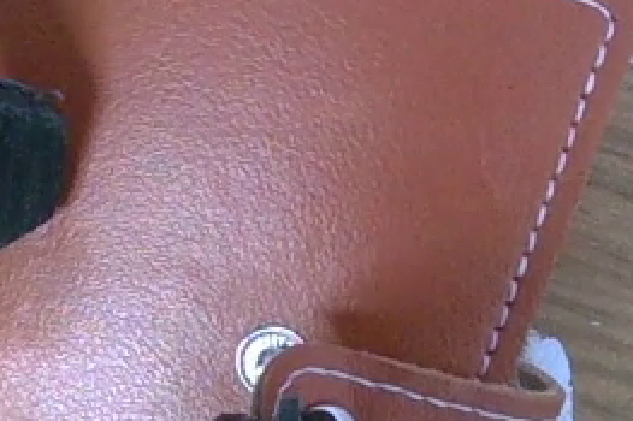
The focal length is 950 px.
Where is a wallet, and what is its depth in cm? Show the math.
Pixel: (333, 99)
Edge pixels: (20, 239), (562, 391)
Span in the image = √((562 − 20)² + (391 − 239)²) = 563 px
True span ≈ 6.4 cm
Depth = focal length × true span / span in the image = 950 × 6.4 / 563 = 10.8 cm
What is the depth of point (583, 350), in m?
0.114
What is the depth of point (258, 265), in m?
0.104
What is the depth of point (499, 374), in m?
0.101
